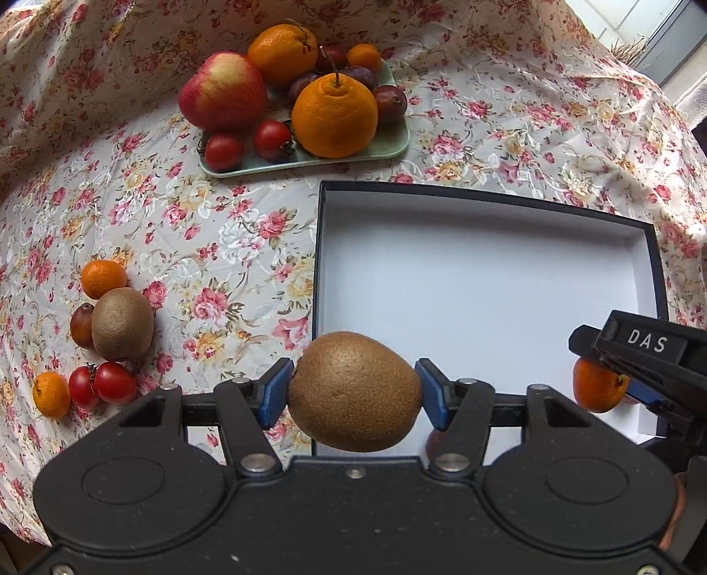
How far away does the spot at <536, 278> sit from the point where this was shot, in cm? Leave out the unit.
24.4
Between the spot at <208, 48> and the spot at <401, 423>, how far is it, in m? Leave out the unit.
0.358
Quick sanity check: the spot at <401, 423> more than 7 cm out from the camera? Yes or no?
Yes.
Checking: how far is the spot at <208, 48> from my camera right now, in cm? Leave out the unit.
24.2
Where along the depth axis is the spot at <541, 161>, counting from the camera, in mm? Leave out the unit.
274
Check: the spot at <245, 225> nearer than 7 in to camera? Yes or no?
No.
